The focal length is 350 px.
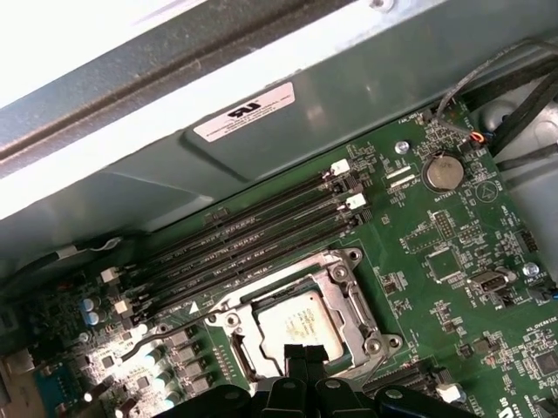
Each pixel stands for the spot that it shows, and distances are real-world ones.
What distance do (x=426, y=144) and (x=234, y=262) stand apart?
134 millimetres

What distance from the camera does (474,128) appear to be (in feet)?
0.652

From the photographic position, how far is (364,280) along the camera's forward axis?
8.01 inches

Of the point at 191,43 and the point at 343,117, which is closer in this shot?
the point at 191,43

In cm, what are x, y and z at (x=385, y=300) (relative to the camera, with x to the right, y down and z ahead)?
(6.3, 5.1, 20.2)

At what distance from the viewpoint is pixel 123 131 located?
0.063 metres

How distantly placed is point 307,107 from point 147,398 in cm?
20.2

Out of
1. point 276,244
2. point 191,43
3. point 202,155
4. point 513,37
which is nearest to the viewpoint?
point 191,43

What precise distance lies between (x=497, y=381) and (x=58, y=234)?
0.799ft

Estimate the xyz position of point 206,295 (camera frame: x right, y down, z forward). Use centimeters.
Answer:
(-4.5, 5.0, 21.1)

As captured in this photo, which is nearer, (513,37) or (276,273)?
(513,37)

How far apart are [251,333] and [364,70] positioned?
0.154m

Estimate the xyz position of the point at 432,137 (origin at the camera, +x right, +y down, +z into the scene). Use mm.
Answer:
(90, -45, 201)

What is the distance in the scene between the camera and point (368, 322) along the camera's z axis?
0.196 m

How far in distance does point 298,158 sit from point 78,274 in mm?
159

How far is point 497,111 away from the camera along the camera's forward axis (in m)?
0.212

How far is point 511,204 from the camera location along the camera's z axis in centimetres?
19.7

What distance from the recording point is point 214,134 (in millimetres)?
106

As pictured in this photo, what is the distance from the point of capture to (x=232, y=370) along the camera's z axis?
21.0 centimetres

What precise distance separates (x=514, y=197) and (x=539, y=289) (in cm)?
5.7

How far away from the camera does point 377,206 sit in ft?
0.668

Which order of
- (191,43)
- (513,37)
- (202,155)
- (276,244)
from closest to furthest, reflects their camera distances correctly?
(191,43)
(202,155)
(513,37)
(276,244)

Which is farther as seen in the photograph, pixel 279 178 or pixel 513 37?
pixel 279 178
